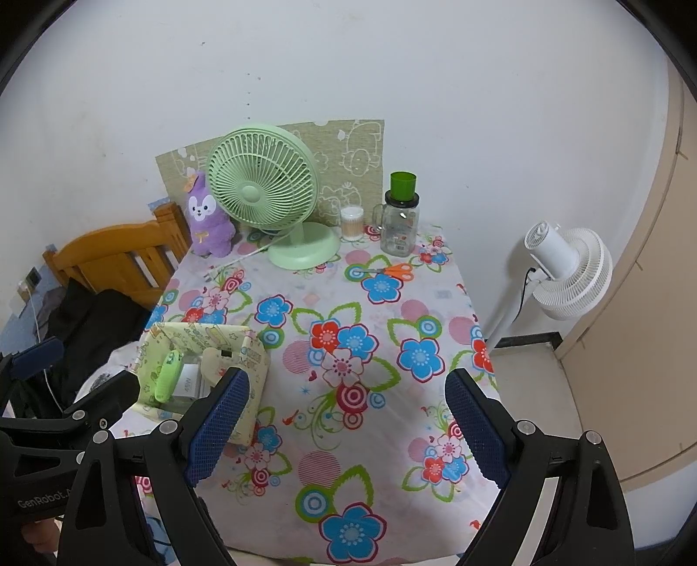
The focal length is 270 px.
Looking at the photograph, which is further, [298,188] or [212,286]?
[212,286]

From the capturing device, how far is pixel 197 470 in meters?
0.063

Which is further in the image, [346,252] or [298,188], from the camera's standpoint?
[346,252]

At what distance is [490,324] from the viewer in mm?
1035

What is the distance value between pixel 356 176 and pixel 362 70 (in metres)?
0.265

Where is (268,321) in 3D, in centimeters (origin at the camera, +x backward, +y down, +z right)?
(-49.2, 4.4, -14.6)

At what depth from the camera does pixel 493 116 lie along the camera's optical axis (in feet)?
1.504

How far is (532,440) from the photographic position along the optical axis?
60 mm

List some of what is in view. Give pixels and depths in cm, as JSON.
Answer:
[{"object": "white floor fan", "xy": [566, 270], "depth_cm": 53.8}]

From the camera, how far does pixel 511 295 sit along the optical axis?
0.907 metres

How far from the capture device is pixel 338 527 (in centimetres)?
25.3

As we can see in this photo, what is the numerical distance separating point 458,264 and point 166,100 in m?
0.966

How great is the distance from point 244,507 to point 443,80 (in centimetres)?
85.5

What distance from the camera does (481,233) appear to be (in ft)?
2.343

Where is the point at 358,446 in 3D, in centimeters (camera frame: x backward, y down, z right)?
(-33.3, 20.7, 1.7)

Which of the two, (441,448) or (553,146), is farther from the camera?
(553,146)

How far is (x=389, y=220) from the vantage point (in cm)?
54.5

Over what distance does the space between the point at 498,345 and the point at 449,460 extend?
1.100 metres
